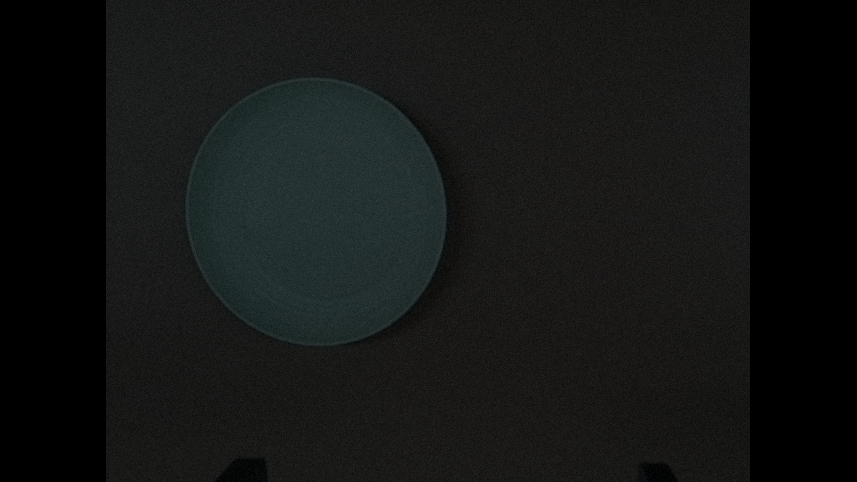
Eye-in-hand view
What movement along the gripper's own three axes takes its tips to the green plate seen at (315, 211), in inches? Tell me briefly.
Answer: 5.7 in to the left, 1.8 in up and 15.5 in forward from the fingertips.
